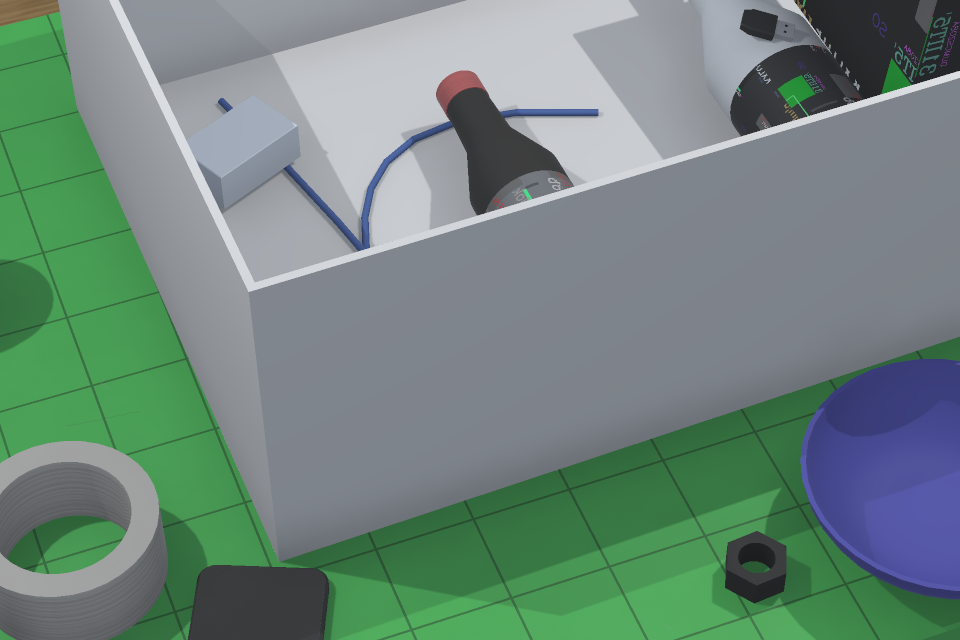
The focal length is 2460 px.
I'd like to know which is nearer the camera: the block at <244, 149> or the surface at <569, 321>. The surface at <569, 321> is closest.
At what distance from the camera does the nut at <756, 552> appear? Roughly 4.4 feet from the viewpoint.
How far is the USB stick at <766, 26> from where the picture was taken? Estimated at 5.0 feet.
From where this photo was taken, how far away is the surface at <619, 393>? About 4.5 feet.
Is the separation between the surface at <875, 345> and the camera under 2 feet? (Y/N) N
